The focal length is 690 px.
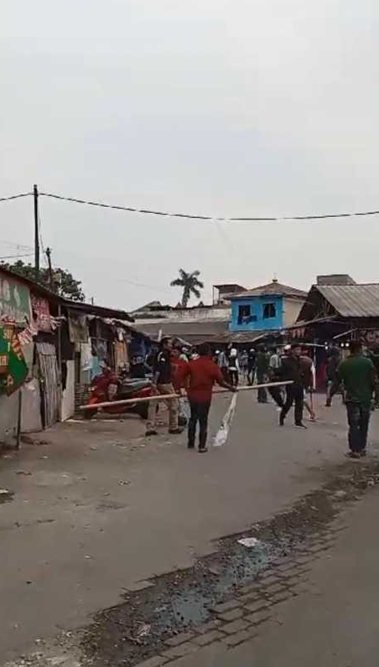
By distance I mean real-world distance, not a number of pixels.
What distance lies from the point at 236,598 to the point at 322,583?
715 millimetres

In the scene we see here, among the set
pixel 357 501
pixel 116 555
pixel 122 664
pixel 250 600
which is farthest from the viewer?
pixel 357 501

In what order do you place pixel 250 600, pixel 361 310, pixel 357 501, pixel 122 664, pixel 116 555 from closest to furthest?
pixel 122 664 → pixel 250 600 → pixel 116 555 → pixel 357 501 → pixel 361 310

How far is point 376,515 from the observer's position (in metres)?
7.18

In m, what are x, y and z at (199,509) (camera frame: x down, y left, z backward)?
(1.89, -0.11, -7.38)

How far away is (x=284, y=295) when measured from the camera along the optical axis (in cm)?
5176

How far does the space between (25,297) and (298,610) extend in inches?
376

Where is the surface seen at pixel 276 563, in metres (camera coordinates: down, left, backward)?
(1.89, -0.71, -5.65)

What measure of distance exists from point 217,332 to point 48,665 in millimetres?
49160

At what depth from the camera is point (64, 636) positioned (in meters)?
4.14

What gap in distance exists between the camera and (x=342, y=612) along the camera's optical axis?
14.8 ft

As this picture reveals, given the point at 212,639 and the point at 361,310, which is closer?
the point at 212,639

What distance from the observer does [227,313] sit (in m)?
58.3

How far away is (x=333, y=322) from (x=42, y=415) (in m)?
19.5

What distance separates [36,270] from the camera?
3063cm

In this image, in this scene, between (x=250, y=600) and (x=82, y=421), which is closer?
(x=250, y=600)

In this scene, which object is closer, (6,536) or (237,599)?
(237,599)

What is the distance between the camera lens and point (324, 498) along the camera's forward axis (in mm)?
8027

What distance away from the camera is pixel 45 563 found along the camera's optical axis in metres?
5.49

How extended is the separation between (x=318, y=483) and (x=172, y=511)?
8.03 ft

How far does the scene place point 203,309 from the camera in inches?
2356

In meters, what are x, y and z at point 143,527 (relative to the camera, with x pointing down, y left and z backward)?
(1.87, 0.44, -6.63)

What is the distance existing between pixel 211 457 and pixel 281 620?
6.48 metres
